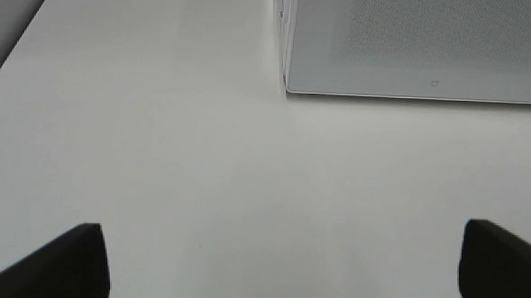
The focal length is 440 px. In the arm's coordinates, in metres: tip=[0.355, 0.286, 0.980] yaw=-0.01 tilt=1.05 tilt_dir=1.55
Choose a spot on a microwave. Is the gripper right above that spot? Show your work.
Microwave: at (437, 21)
Where the gripper would land: below the image
Gap right in the image ≈ 0.151 m
Gap up in the image ≈ 0.303 m
Image right, in the arm's axes = (cos(yaw), sin(yaw)) = (cos(-0.01), sin(-0.01)) = (1.000, -0.010)
Image up, in the arm's axes = (-sin(yaw), cos(yaw)) = (0.010, 1.000)
Move = gap right × image right + gap up × image up = 0.151 × (1.000, -0.010) + 0.303 × (0.010, 1.000) = (0.154, 0.301) m
Goal = tip + move = (0.355, 0.286) + (0.154, 0.301) = (0.509, 0.587) m
Distance to move = √(0.154² + 0.301²) = 0.338 m
Lined up (within 0.02 m)? 0.338 ≥ 0.02, so no
